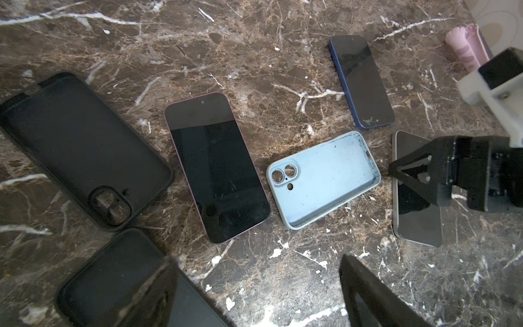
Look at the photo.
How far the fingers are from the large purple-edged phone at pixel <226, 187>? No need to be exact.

11 cm.

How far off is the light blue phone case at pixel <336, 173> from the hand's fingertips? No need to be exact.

18 cm.

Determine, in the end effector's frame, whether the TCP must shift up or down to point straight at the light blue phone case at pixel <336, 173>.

Down.

